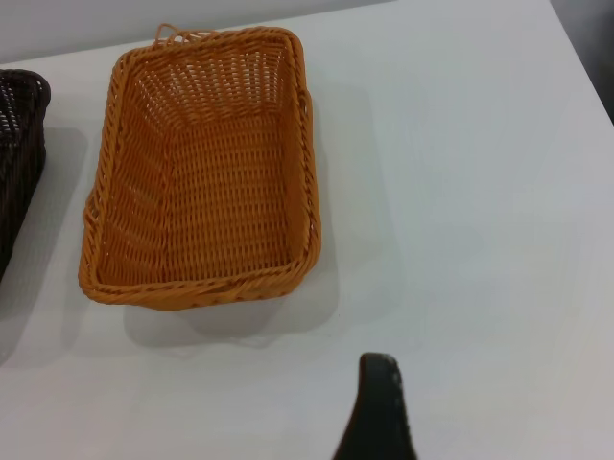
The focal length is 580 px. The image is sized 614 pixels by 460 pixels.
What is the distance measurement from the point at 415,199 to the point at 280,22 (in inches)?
12.24

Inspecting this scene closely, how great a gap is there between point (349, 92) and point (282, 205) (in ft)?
0.53

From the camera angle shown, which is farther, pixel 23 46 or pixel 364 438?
pixel 23 46

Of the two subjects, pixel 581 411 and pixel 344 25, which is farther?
pixel 344 25

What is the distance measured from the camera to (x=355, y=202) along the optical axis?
0.56 m

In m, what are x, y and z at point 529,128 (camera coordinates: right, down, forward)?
(0.226, -0.106, 0.586)

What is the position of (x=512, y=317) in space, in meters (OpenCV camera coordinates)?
(0.174, 0.069, 0.486)

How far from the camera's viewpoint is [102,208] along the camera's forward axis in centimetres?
49.5

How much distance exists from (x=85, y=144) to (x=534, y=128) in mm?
472

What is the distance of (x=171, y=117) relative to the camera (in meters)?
0.64

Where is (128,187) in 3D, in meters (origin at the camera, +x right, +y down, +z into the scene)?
(-0.162, -0.044, 0.546)

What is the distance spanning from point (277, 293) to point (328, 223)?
0.09 metres

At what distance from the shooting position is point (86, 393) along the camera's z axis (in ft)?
1.62

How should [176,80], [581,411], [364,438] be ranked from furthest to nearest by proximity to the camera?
[176,80] → [581,411] → [364,438]

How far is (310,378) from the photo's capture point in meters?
0.48

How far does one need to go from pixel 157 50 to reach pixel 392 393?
0.55m

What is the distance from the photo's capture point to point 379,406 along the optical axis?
3.95 inches

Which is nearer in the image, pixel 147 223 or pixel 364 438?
pixel 364 438

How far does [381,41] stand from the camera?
2.211 feet

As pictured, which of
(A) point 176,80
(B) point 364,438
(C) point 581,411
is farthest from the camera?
(A) point 176,80

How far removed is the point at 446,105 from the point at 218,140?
243 mm

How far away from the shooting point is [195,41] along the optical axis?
58.7 centimetres

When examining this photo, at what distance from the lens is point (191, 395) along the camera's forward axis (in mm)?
482
